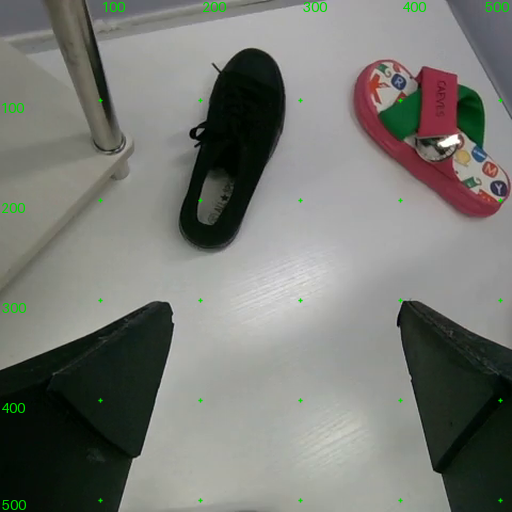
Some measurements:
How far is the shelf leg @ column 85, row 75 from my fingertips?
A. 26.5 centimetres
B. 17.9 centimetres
A
